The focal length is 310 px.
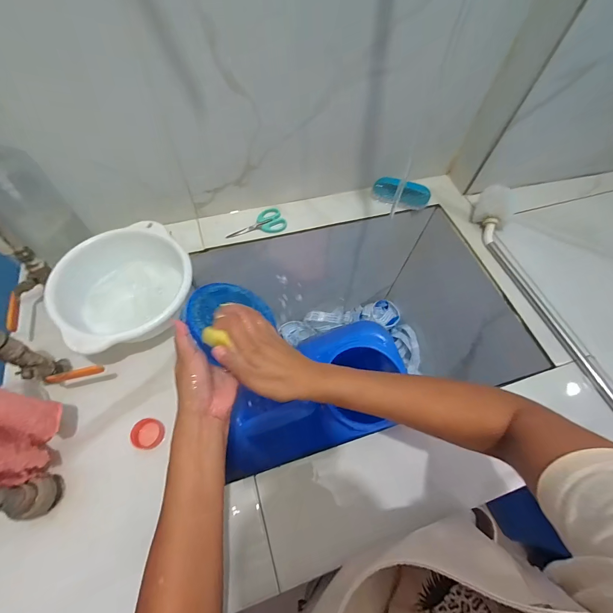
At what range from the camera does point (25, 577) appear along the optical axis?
0.358m

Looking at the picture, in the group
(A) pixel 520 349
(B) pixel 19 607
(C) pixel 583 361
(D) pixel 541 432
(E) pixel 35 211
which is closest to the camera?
(D) pixel 541 432

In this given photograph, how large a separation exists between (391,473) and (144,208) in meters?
0.629

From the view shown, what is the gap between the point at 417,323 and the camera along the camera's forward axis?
0.881 metres

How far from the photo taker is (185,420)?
31.6 centimetres

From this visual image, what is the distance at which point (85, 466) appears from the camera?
0.429 m

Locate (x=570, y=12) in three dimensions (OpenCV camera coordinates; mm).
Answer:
(361, -402, 422)

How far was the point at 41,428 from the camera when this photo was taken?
1.202ft

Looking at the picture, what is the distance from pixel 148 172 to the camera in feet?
1.895

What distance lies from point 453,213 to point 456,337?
288mm

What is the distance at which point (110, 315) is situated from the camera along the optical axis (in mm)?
496

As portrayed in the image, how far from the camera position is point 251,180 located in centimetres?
59.7

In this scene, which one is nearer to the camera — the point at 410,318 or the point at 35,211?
the point at 35,211

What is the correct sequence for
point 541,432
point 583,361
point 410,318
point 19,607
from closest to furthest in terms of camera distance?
point 541,432, point 19,607, point 583,361, point 410,318

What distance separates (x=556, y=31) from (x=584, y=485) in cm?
59.2

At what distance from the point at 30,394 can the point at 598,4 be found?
1264mm

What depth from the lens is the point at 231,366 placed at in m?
0.338

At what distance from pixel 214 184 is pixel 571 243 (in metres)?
0.738

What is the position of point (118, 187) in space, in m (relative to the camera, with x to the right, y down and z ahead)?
(-0.344, -0.217, 0.562)

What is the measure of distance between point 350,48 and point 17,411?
63.5cm

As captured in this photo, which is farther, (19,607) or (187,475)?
(19,607)

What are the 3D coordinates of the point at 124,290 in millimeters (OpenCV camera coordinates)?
(-300, -26, 509)

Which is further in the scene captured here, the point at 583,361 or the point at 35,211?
the point at 583,361
